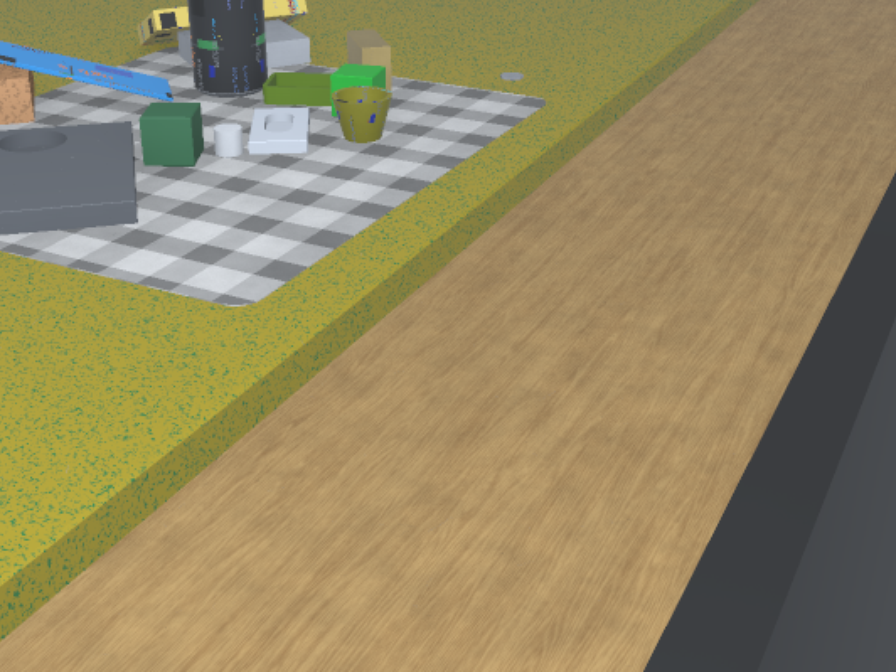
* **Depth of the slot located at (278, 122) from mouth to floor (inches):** 0.3 inches
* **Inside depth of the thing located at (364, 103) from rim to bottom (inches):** 1.2 inches
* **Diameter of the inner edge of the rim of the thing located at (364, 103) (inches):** 1.6 inches
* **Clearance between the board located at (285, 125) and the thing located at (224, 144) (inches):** 0.2 inches
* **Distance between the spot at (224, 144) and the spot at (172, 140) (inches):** 1.7 inches
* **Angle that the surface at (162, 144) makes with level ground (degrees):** 90°
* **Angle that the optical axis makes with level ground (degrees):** 27°
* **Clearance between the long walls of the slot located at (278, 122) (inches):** 0.9 inches
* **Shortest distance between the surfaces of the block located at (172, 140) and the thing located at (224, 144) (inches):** 0.4 inches
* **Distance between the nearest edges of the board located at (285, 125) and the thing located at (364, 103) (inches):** 1.0 inches
